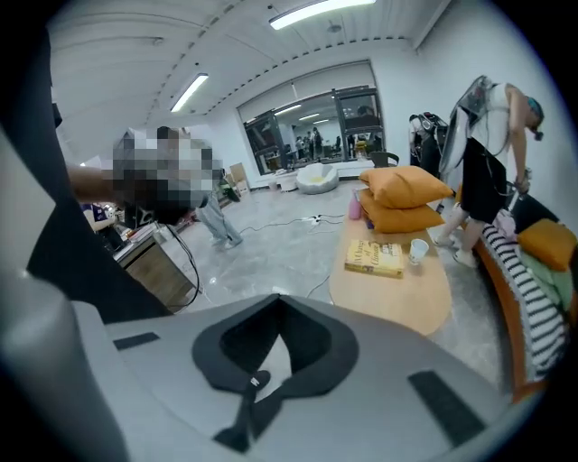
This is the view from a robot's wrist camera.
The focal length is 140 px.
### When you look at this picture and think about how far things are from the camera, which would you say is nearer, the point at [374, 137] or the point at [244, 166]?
point at [374, 137]

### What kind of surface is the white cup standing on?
A light wooden table

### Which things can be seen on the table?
Orange cushions, a yellow book, a white cup, a pink item

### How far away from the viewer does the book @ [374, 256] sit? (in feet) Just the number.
1.7

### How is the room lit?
It is lit by bright white tube lights on the ceiling.

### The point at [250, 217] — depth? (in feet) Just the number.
8.3

